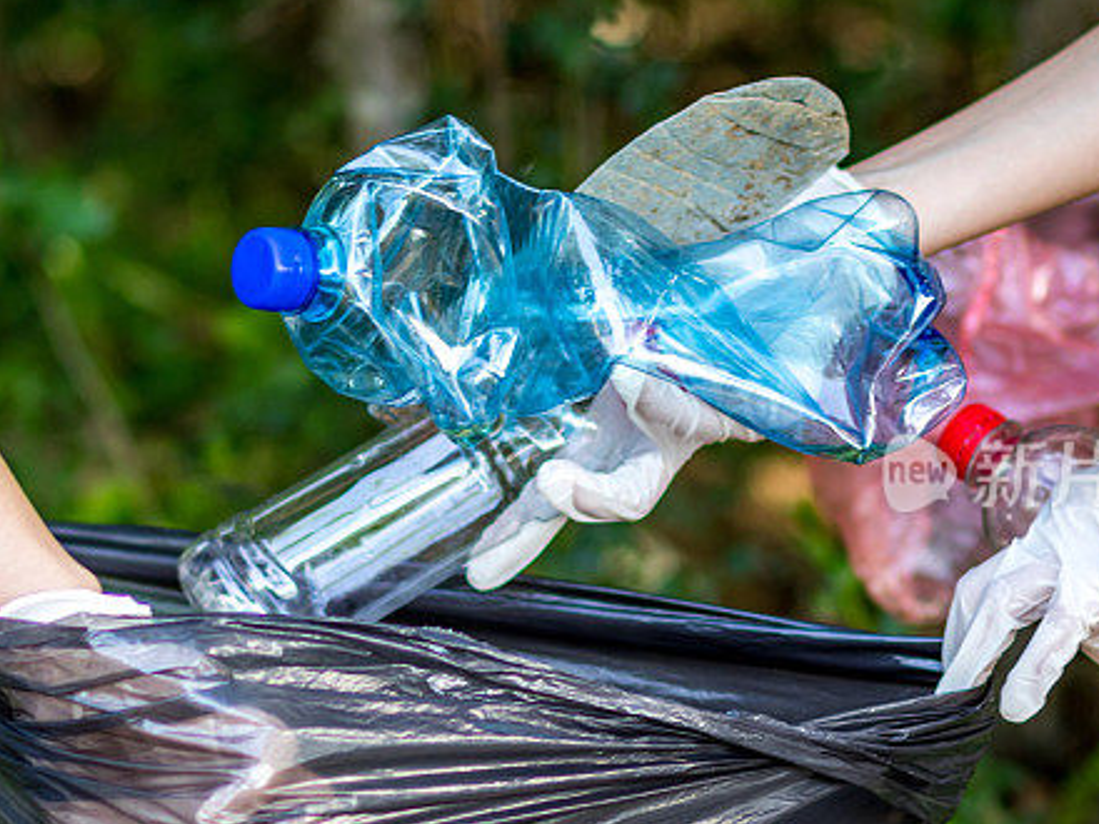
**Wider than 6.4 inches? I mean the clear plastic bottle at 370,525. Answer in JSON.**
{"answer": false}

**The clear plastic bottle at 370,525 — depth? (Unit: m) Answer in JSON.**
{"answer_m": 0.953}

